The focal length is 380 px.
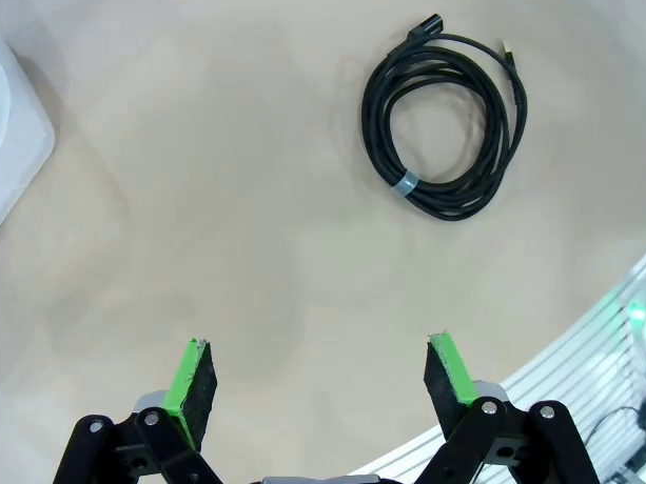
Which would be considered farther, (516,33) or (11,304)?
(516,33)

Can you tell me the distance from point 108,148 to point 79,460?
237 millimetres

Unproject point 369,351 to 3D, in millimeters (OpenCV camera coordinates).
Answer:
(36, 84, 283)

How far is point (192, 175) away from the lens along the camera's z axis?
257 millimetres

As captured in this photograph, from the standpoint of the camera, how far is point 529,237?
0.957 ft

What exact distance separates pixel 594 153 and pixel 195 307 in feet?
1.248

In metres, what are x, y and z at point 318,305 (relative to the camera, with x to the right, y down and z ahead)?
(-0.003, 0.046, 0.275)

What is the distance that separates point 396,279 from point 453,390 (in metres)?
0.178

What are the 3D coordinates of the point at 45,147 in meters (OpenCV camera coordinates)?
(-0.208, -0.072, 0.228)

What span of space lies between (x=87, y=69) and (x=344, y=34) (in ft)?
0.665

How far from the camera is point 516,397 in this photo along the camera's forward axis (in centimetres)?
47.4

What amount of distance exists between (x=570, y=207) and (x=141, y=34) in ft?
1.282

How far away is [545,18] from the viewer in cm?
27.9

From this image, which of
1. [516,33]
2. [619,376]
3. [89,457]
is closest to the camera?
[89,457]

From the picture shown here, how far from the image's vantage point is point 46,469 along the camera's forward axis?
0.846 ft

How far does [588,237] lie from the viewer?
30.0 cm

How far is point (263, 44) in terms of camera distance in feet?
0.835

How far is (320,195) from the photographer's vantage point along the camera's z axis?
269 millimetres

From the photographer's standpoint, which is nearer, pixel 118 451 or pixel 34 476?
pixel 118 451

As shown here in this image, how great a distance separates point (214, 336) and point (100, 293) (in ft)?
0.312

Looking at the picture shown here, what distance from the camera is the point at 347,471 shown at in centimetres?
29.0

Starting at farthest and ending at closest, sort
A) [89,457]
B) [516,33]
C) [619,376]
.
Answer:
[619,376] → [516,33] → [89,457]

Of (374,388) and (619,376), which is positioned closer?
(374,388)
